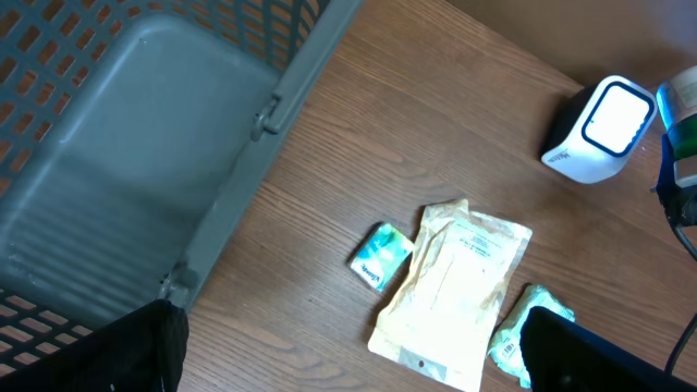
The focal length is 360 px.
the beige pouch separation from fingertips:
0.377 m
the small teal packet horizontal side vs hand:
right
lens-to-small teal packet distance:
0.440 m
